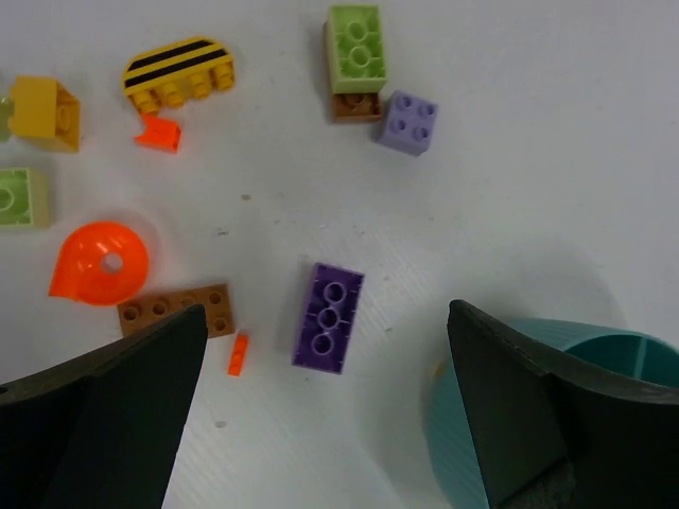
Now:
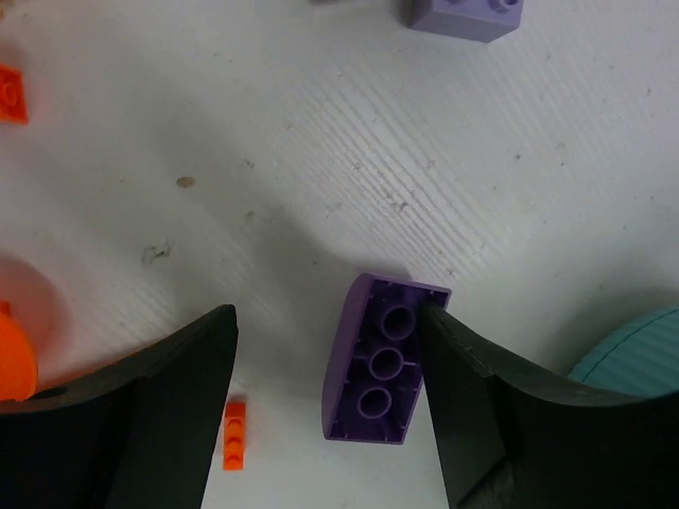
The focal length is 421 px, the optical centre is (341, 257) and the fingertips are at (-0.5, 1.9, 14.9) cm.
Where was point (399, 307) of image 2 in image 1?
[335, 283]
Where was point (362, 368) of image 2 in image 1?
[313, 320]
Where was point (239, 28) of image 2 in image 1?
[290, 129]
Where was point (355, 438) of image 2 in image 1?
[310, 366]
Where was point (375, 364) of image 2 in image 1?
[321, 318]
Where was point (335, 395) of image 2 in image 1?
[297, 336]
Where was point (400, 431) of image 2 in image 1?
[339, 365]
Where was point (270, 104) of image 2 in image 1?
[298, 167]
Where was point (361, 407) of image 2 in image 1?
[314, 346]
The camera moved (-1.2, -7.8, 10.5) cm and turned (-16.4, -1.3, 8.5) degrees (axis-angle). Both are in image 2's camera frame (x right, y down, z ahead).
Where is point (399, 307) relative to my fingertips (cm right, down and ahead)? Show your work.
In image 1: (335, 283)
Lens distortion: small
With the camera's turn undone = (335, 283) rotated by (16.4, 1.3, -8.5) degrees = (339, 161)
Disparity in y = 161 - 307 = -146 px
Pixels from centre = 161 - 257 = -96 px
Depth = (focal length * move down - pixels from centre * move ahead) / disparity = (421 * (-7.8) - (-96) * 10.5) / (-146) = (-3283.8 - (-1008)) / (-146) = -2275.8 / (-146) = 15.6 cm
Right of the camera = (x - centre x) * depth / focal length = (399 - 341) * 15.6 / 421 = 2.1 cm
Down from the camera = (y - centre y) * depth / focal length = (307 - 257) * 15.6 / 421 = 1.9 cm
Offset = (right, down, depth) - fingertips = (2.1, 1.9, 15.6) - (-0.5, 1.9, 14.9) = (2.6, 0.0, 0.7) cm
If I closed now, would that point be between the fingertips? maybe
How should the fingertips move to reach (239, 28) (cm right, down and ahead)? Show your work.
In image 1: (290, 129)
Lens distortion: small
With the camera's turn undone = (290, 129) rotated by (16.4, 1.3, -8.5) degrees = (263, -8)
Disparity in y = -8 - 28 = -36 px
Pixels from centre = -8 - 257 = -265 px
Depth = (focal length * move down - pixels from centre * move ahead) / disparity = (421 * (-7.8) - (-265) * 10.5) / (-36) = (-3283.8 - (-2782.5)) / (-36) = -501.3 / (-36) = 13.9 cm
Right of the camera = (x - centre x) * depth / focal length = (239 - 341) * 13.9 / 421 = -3.4 cm
Down from the camera = (y - centre y) * depth / focal length = (28 - 257) * 13.9 / 421 = -7.6 cm
Offset = (right, down, depth) - fingertips = (-3.4, -7.6, 13.9) - (-0.5, 1.9, 14.9) = (-2.9, -9.5, -1.0) cm
If I closed now, would that point be between the fingertips? no
